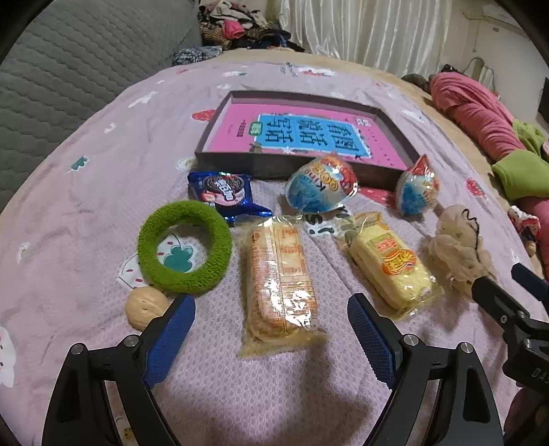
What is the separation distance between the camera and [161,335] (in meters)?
0.069

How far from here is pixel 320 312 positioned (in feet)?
0.431

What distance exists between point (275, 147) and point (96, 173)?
0.816ft

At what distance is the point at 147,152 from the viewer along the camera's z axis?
9.76 inches

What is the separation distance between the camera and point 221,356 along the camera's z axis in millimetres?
109

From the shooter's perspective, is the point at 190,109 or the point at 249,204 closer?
the point at 249,204

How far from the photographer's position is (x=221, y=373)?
102 mm

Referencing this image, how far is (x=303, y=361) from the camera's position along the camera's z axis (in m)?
0.109

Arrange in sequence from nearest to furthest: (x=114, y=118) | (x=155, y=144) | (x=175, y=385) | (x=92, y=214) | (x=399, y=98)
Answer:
1. (x=175, y=385)
2. (x=92, y=214)
3. (x=155, y=144)
4. (x=114, y=118)
5. (x=399, y=98)

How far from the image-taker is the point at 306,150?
260 mm

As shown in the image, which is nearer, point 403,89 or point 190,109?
point 190,109

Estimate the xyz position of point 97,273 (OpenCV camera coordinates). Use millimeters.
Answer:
(-149, 40, 133)

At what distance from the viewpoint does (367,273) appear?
0.147m

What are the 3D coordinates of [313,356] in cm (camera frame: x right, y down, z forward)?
(2.4, 8.0, 11.1)

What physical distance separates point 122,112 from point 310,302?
1.715ft

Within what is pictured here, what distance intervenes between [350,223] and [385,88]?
0.707 metres

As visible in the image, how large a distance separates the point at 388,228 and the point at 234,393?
15.7 centimetres
